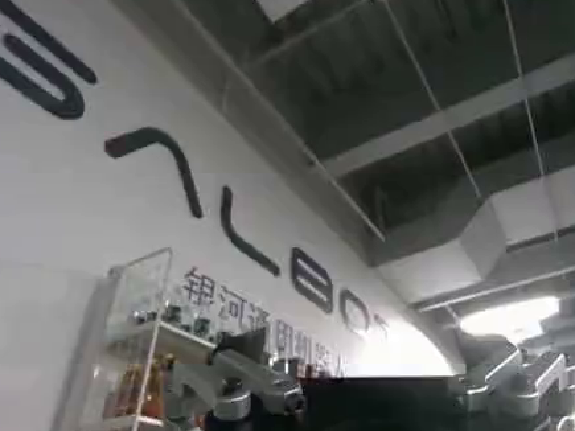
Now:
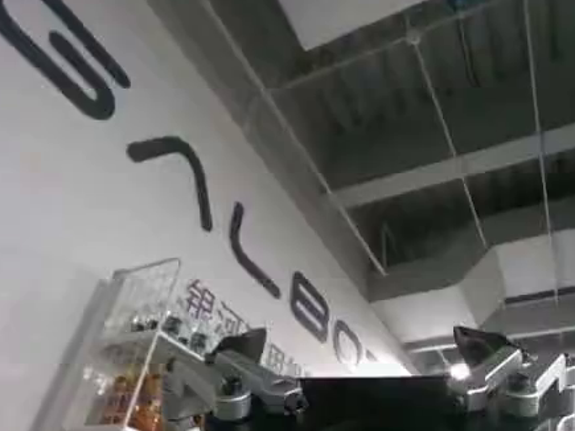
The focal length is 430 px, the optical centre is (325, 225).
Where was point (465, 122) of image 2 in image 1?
[446, 74]
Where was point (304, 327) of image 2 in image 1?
[309, 300]
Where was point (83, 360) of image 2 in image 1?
[91, 358]
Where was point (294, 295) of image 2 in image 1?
[294, 271]
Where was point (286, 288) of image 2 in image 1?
[285, 265]
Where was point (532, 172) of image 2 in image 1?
[519, 117]
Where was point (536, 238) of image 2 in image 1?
[530, 183]
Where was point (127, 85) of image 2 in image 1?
[94, 81]
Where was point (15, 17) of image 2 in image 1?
out of view
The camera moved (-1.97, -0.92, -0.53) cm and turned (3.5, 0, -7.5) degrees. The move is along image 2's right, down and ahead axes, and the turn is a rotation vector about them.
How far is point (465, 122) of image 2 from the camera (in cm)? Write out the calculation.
Match in image 1: (446, 74)
Lens distortion: small
With the camera's turn undone = (446, 74) rotated by (-3.5, 0, 7.5) degrees = (460, 119)
Disparity in x = 460 - 465 = -5 px, too small to triangulate
Depth ≈ 160.5 cm
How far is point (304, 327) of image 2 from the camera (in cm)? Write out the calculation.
Match in image 1: (309, 300)
Lens distortion: small
With the camera's turn undone = (309, 300) rotated by (-3.5, 0, 7.5) degrees = (297, 325)
Disparity in x = 297 - 304 = -7 px, too small to triangulate
Depth ≈ 131.8 cm
